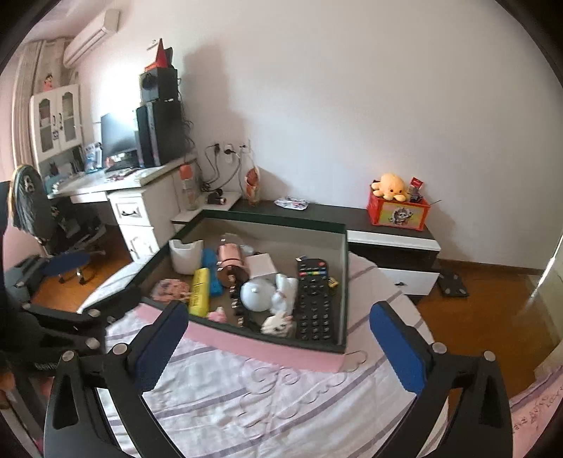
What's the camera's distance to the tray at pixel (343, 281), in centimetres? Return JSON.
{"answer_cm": 27.0}
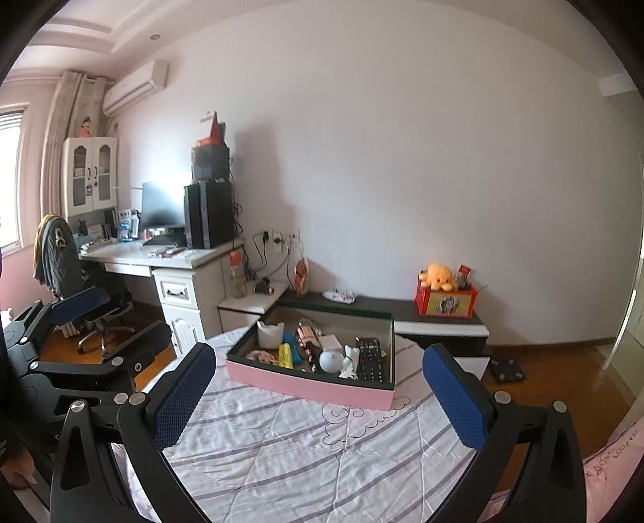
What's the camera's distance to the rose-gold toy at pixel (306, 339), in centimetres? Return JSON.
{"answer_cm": 45.7}
